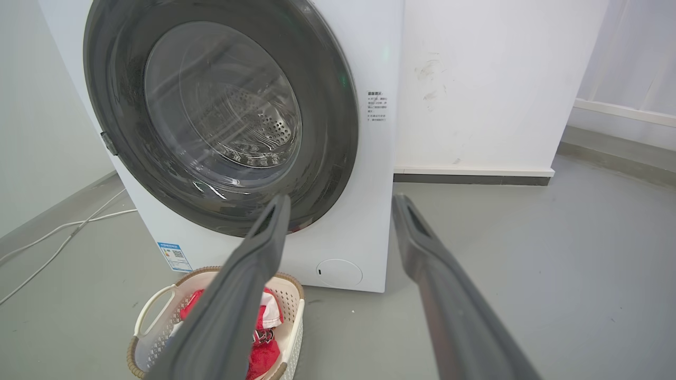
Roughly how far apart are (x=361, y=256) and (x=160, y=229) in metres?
0.511

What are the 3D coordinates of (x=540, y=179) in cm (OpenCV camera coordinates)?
(85.2, -3.1, 106.2)

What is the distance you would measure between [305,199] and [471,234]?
0.654 meters

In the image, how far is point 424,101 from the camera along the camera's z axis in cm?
96.7

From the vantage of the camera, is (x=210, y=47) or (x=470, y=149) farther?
(x=470, y=149)

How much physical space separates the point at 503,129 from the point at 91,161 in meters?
1.762

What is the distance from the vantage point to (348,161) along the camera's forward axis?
16.38 inches

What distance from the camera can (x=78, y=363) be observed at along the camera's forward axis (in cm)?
56.8

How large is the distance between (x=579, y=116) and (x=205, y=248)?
1.935 metres

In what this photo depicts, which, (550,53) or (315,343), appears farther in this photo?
(550,53)

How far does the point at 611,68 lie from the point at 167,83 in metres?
1.860

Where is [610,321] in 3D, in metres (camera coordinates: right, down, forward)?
(0.653, 0.319, 0.575)

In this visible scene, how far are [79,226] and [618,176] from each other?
2.281 metres

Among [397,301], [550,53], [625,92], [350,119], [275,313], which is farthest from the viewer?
[625,92]

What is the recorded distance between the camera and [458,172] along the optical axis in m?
1.080

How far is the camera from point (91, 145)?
1.146 m

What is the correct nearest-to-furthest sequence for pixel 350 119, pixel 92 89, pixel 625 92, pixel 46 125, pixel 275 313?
pixel 350 119
pixel 92 89
pixel 275 313
pixel 46 125
pixel 625 92

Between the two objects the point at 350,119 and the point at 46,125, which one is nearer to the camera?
the point at 350,119

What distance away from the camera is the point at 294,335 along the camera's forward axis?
17.50 inches

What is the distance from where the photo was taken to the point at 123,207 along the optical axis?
3.677 feet

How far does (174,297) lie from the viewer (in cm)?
55.2

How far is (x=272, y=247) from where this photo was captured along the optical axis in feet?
0.290

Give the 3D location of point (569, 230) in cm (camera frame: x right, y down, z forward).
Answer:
(77.8, 14.6, 83.9)
